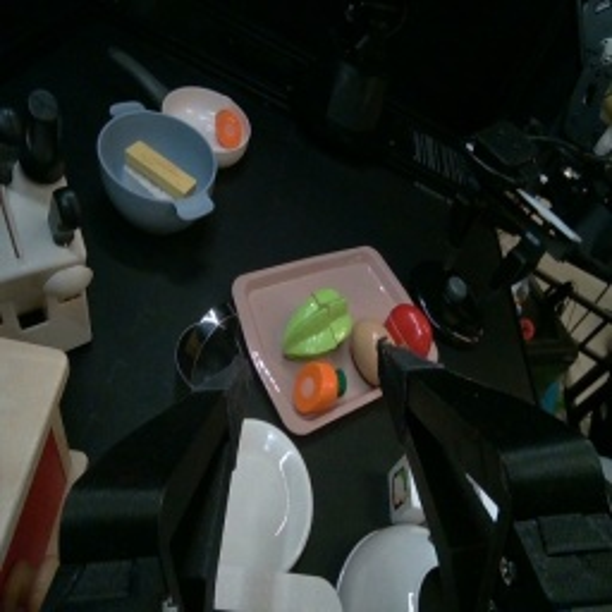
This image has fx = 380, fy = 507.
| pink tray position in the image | (259,302) |
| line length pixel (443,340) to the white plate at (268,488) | 30.8 centimeters |
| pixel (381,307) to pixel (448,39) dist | 49.1 centimeters |
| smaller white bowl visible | yep |
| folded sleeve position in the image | not found |
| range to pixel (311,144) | 67.7 centimeters |
